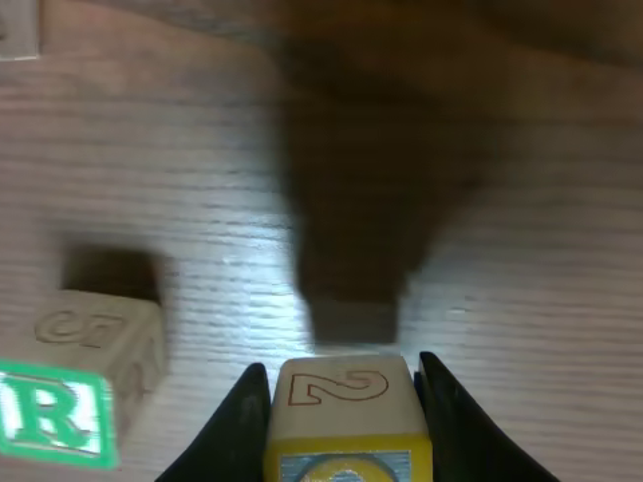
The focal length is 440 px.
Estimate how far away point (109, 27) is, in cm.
9.5
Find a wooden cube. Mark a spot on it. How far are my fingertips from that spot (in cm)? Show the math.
Where the fingertips would meet: at (330, 398), depth ≈ 9.5 cm
Wooden cube: at (346, 430), depth ≈ 7.5 cm
Forward = object depth − fingertip depth = 7.5 − 9.5 = -2.0 cm
Right of the fingertips ≈ 0.3 cm
Down from the fingertips ≈ -0.1 cm
Straight-line distance = √(forward² + right² + down²) = √((-2.0)² + 0.3² + (-0.1)²) = 2.0 cm
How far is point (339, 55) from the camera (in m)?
0.094
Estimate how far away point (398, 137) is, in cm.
9.9
